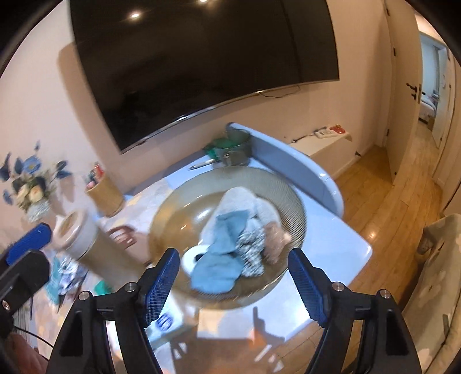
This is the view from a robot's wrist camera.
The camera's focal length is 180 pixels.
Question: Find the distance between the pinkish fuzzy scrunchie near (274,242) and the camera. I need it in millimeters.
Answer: 259 millimeters.

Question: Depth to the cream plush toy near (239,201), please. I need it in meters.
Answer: 0.32 meters.

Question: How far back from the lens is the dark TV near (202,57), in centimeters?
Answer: 33 centimeters.

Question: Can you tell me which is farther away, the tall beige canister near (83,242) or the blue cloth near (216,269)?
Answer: The blue cloth.

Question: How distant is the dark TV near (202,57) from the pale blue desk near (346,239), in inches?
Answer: 21 inches.

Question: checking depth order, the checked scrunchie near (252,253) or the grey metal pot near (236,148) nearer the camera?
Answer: The checked scrunchie.

